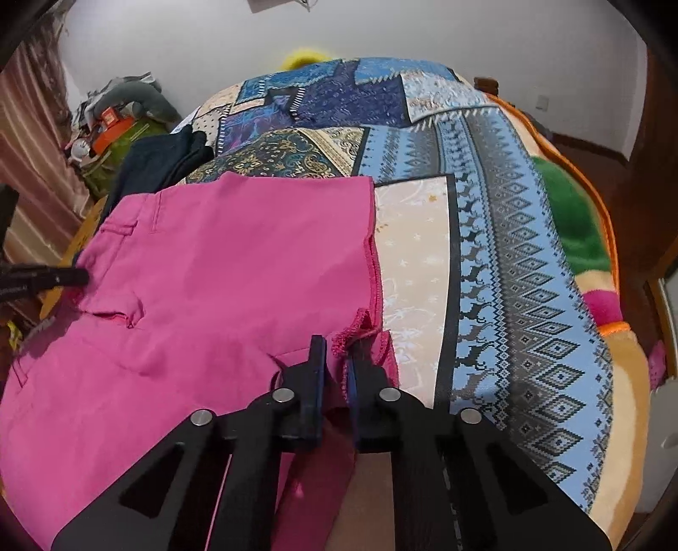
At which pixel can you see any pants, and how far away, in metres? <233, 262>, 0.195 m
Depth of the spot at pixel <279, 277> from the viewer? I'd estimate 0.180 m.
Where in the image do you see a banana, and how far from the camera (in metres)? This photo doesn't show any banana.
